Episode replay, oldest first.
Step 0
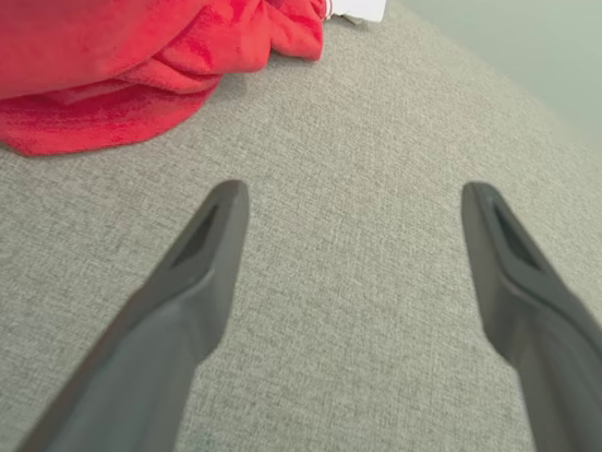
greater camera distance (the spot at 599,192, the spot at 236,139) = spot at 599,192
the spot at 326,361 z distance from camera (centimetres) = 19
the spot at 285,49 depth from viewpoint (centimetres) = 25
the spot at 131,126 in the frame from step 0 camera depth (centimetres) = 19
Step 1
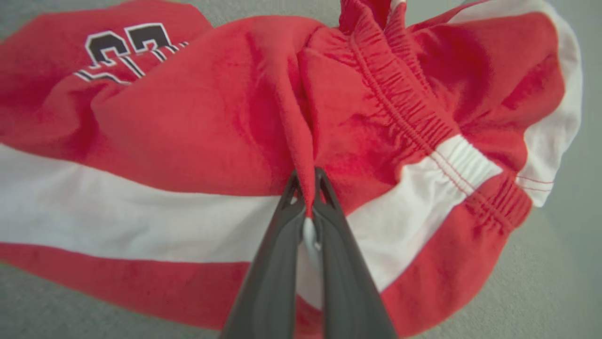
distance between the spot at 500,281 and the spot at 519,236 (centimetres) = 6
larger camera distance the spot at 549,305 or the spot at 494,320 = spot at 549,305
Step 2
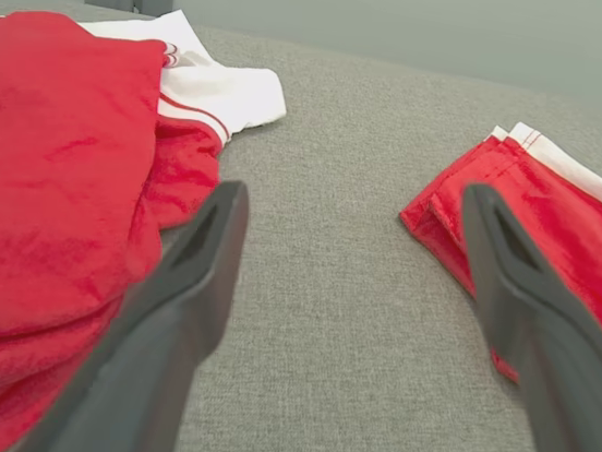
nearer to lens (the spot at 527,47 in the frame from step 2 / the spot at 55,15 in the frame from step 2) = spot at 55,15 in the frame from step 2
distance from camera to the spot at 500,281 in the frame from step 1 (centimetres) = 16
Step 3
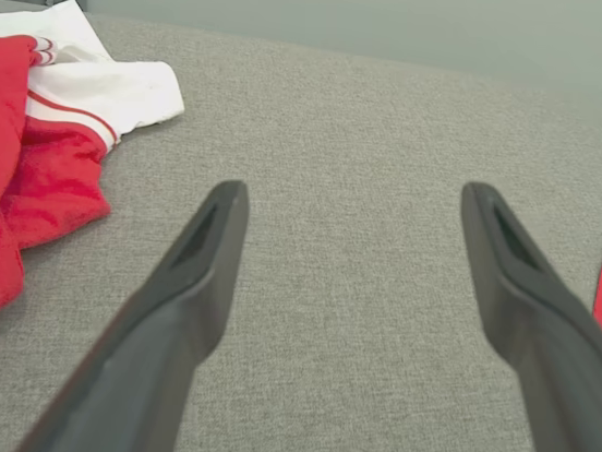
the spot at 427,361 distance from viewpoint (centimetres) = 26
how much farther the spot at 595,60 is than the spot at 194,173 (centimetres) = 56
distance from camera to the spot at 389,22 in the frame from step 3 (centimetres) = 74
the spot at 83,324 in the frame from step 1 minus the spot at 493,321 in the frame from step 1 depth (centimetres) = -7
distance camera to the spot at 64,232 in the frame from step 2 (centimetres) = 20
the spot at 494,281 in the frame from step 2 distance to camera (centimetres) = 8
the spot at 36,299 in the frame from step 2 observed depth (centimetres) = 19
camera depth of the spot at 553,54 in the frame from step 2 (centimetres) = 78
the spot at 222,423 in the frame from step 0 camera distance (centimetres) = 17
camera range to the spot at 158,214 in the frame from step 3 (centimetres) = 27
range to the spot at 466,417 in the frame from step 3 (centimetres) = 25
